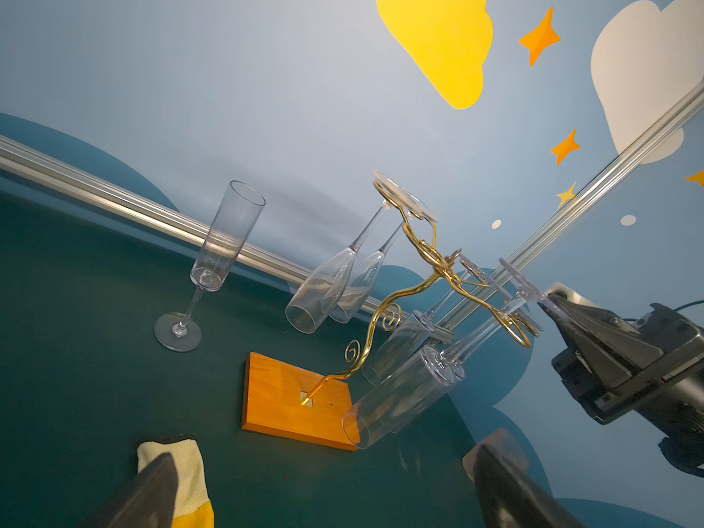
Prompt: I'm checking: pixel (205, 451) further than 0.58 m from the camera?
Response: No.

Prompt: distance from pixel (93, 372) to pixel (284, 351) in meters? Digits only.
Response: 0.285

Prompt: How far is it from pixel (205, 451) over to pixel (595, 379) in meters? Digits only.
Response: 0.400

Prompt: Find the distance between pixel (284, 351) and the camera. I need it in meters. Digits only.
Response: 0.530

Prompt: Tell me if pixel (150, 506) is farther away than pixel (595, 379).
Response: No.

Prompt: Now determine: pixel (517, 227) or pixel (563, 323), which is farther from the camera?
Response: pixel (517, 227)

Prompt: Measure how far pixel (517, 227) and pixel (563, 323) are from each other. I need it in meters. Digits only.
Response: 0.621

